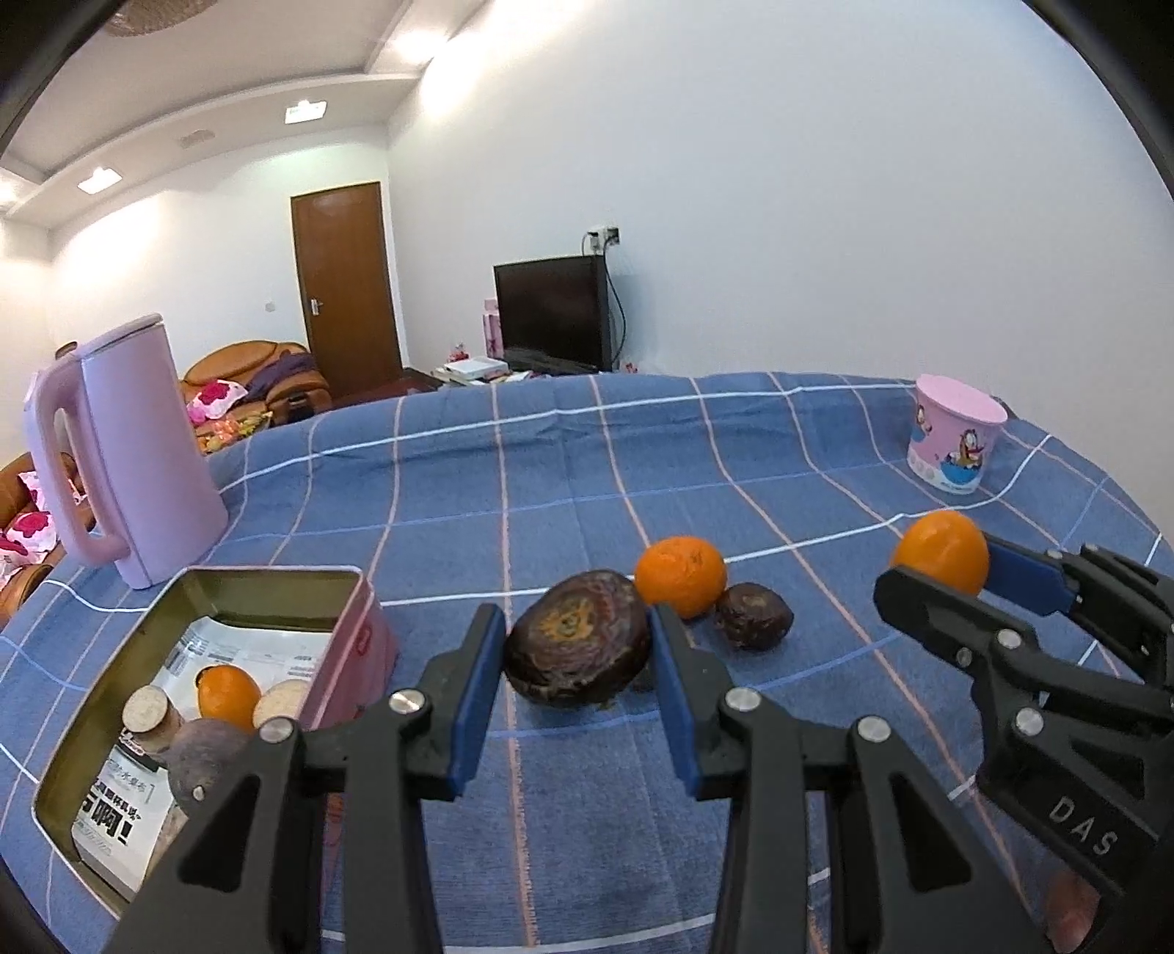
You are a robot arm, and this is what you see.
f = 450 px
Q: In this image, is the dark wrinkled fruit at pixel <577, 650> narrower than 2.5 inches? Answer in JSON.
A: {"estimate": true}
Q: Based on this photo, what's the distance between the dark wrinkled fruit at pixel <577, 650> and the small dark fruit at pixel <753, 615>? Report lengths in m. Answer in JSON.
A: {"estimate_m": 0.119}
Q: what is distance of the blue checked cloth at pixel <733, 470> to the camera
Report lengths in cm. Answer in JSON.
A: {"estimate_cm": 35.8}
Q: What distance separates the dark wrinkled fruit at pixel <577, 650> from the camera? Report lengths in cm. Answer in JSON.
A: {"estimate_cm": 10.6}
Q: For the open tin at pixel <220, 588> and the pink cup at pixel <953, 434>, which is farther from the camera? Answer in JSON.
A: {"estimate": "pink cup"}
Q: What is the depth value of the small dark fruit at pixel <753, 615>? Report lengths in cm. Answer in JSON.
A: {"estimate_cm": 19.0}
